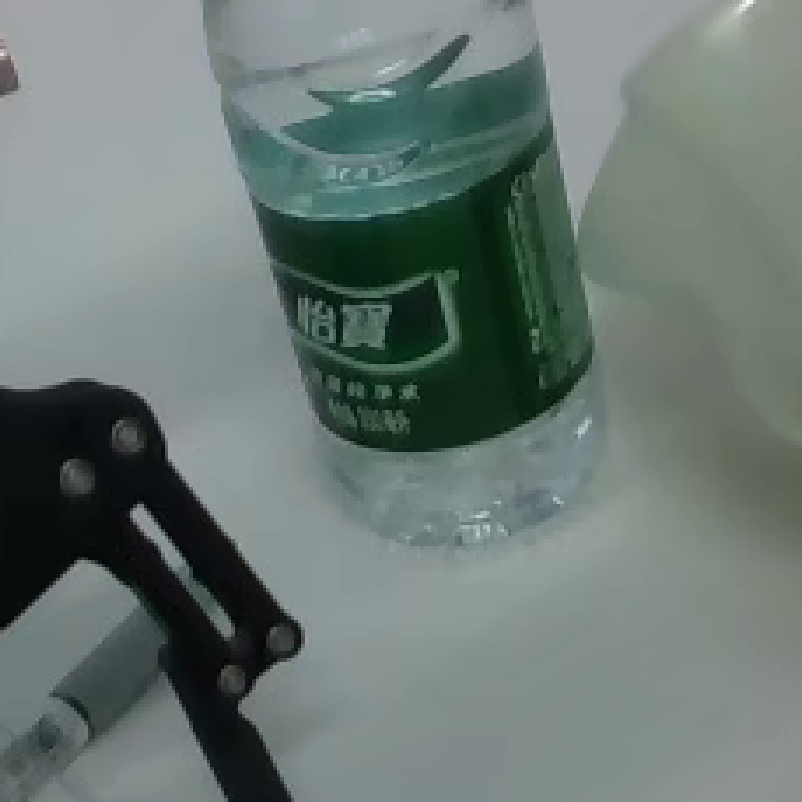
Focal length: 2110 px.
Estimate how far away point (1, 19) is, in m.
0.720
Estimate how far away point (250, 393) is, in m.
0.499
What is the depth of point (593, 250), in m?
0.411
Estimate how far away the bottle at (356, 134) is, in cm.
38.2
